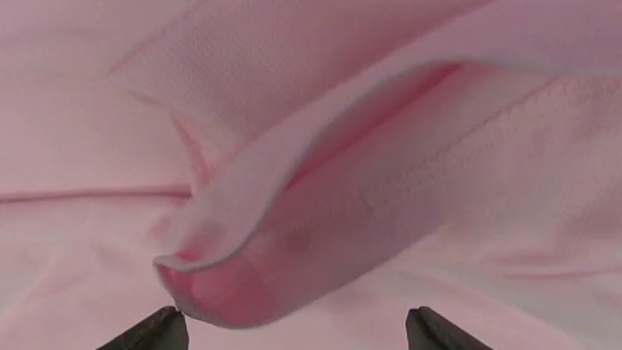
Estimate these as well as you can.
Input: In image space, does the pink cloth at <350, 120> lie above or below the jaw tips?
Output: The pink cloth at <350, 120> appears above the jaw tips in the 2D image.
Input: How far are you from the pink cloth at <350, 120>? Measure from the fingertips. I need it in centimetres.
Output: Around 5.5 cm to the pink cloth at <350, 120>.
